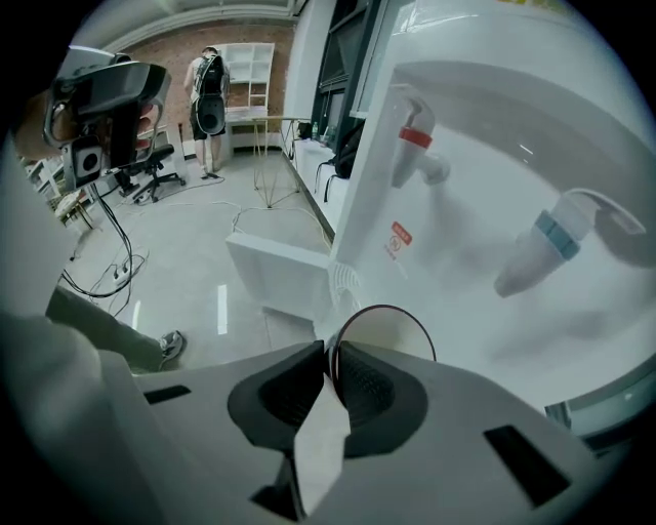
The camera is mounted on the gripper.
The distance from the camera to the surface at 230,296 is 68.1 centimetres.
From the lens, the surface at 255,318 is about 64.1 centimetres away.
Along the camera's viewing axis, the drip grille at 343,285 is 28.4 centimetres out.
Checking the surface at 344,271 against the red tap at 416,138, the one with less depth is the red tap at 416,138.
Of the surface at 275,158 and the surface at 281,177, the one nearer the lens is the surface at 281,177.
Seen from the camera, the surface at 437,197 lies at a depth of 13.7 centimetres.
The surface at 248,339 has a depth from the camera of 57.4 centimetres.
